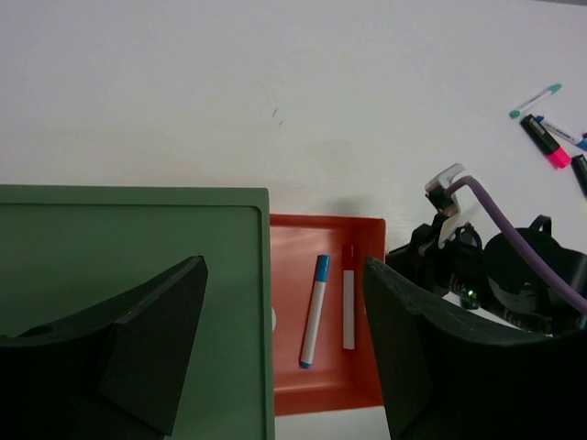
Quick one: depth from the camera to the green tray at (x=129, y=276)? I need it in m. 0.218 m.
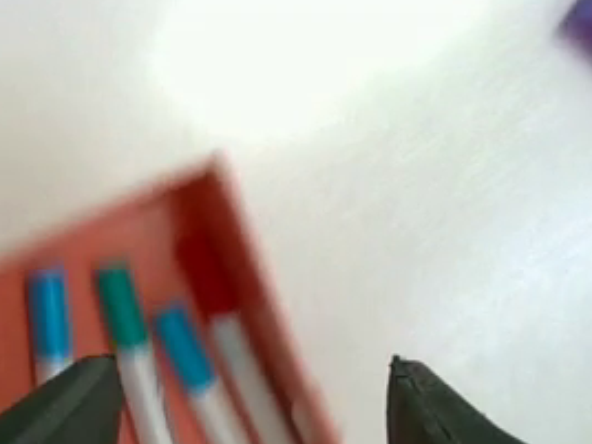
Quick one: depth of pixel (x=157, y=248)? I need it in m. 0.292 m.
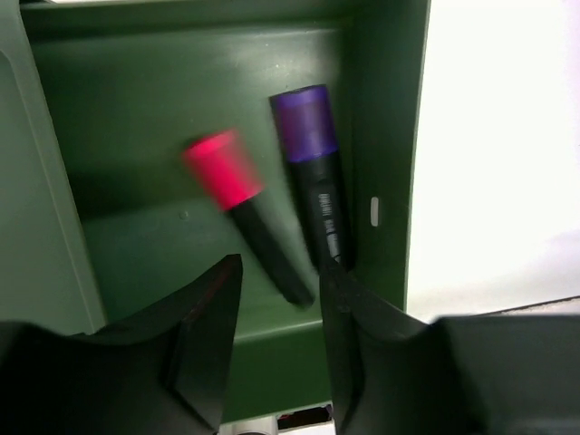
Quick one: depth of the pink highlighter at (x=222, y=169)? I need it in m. 0.177 m.
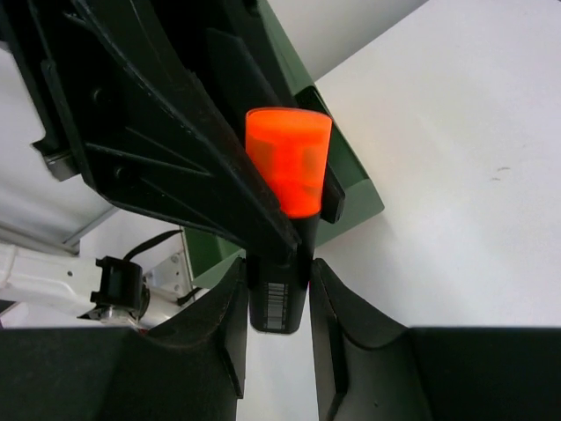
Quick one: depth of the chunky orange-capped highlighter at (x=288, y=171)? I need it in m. 0.107 m.
